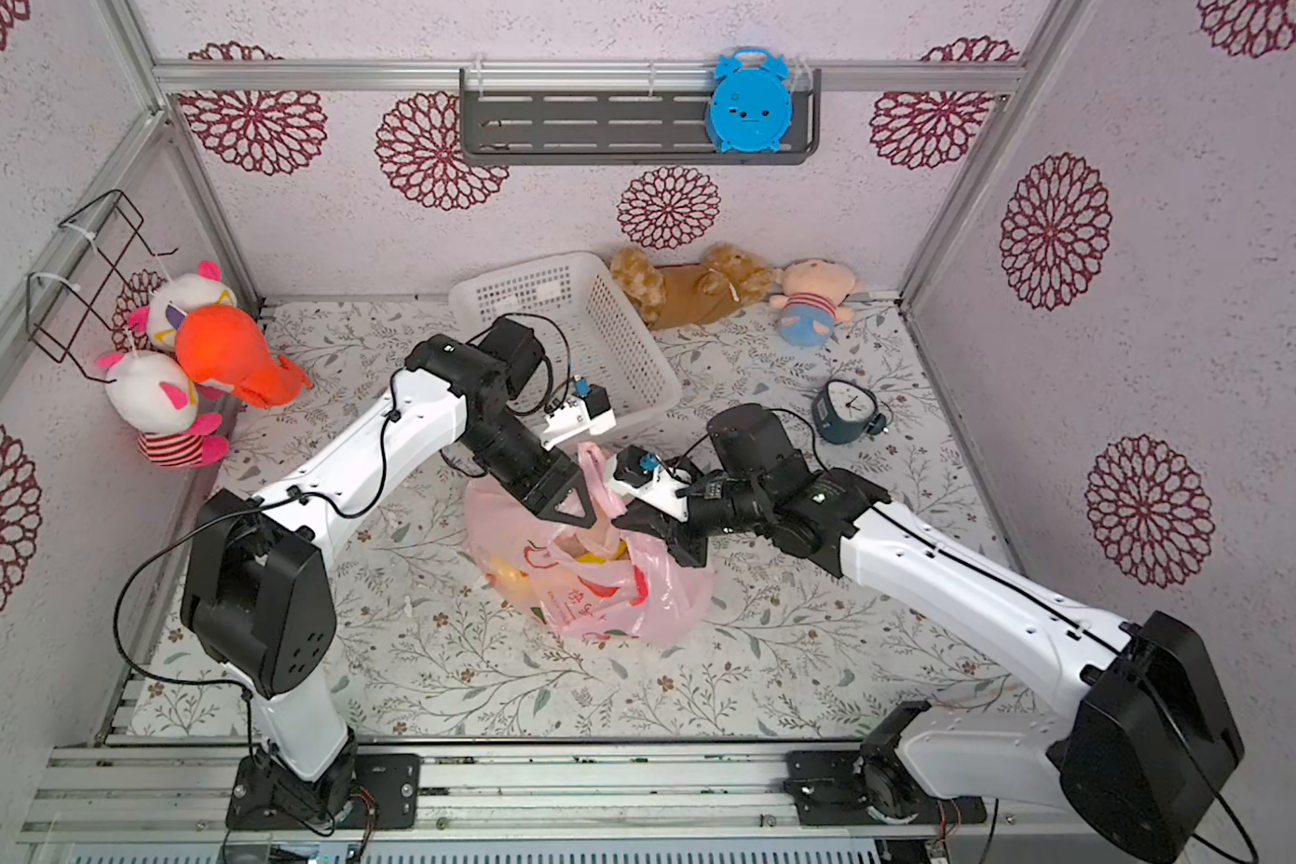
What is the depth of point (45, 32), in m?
0.77
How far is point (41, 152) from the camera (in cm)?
76.3
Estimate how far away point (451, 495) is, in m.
0.99
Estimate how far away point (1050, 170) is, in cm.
94.4
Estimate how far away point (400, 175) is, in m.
1.09
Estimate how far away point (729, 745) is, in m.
0.79
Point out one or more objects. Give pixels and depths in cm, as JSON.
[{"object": "black wire rack", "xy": [71, 295], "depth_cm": 76.4}, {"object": "aluminium base rail", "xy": [453, 793], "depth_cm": 76.8}, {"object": "blue alarm clock", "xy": [750, 95], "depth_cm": 91.7}, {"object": "brown teddy bear", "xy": [716, 289], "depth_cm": 109.1}, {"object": "small doll blue outfit", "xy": [812, 300], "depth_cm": 114.2}, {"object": "red plush toy", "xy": [232, 349], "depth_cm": 88.8}]
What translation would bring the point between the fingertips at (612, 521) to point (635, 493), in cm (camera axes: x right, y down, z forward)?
1.4, -4.9, -9.7
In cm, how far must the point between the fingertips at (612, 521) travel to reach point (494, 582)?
21.6
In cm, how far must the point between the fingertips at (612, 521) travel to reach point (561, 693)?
22.6
